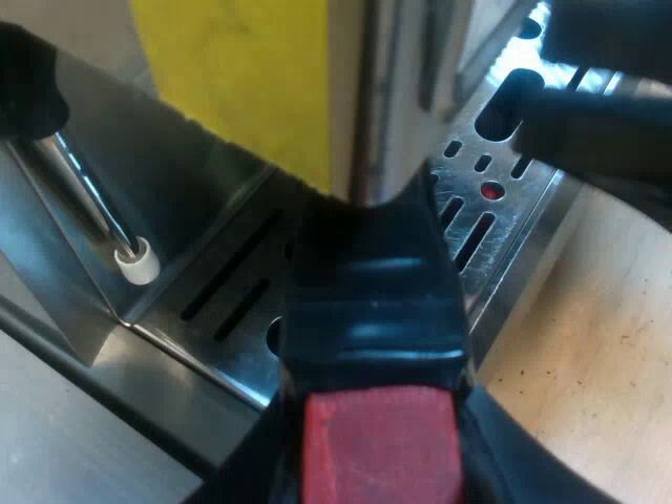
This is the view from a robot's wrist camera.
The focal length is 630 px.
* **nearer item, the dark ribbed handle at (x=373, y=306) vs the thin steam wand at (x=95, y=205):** The dark ribbed handle.
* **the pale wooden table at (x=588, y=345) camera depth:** 31.8 cm.
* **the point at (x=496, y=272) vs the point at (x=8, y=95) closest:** The point at (x=8, y=95).
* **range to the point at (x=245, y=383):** 24.0 cm.
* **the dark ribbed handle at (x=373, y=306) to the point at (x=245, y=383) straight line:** 16.4 cm.
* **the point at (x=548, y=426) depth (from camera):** 29.5 cm.
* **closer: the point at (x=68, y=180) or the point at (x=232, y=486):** The point at (x=232, y=486).
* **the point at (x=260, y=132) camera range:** 7.1 cm.
